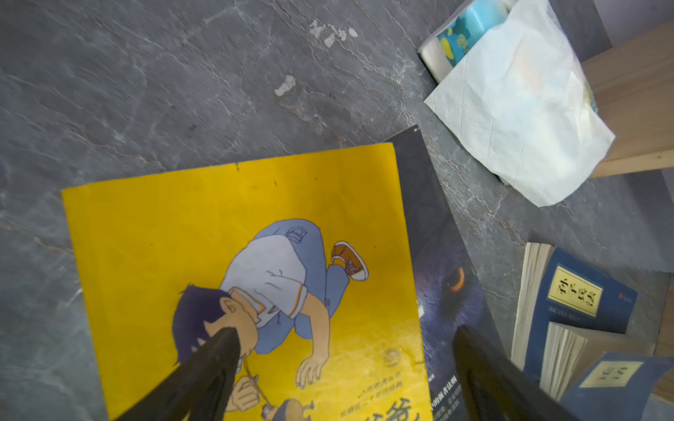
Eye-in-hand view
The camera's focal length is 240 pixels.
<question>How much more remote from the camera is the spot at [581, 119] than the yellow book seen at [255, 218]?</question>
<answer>Roughly 6.3 cm</answer>
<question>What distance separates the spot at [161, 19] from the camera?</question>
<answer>Roughly 12.6 cm</answer>
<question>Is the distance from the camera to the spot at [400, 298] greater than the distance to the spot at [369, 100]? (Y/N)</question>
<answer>N</answer>
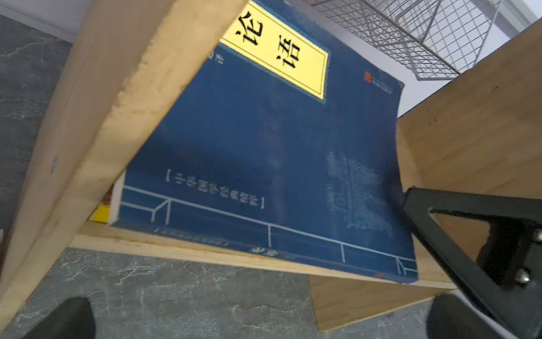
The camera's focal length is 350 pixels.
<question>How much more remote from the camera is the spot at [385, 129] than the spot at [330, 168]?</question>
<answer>Roughly 4.4 cm</answer>
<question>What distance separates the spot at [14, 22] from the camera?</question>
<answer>Roughly 41.1 cm</answer>
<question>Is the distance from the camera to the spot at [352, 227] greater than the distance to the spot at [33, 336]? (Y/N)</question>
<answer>Y</answer>
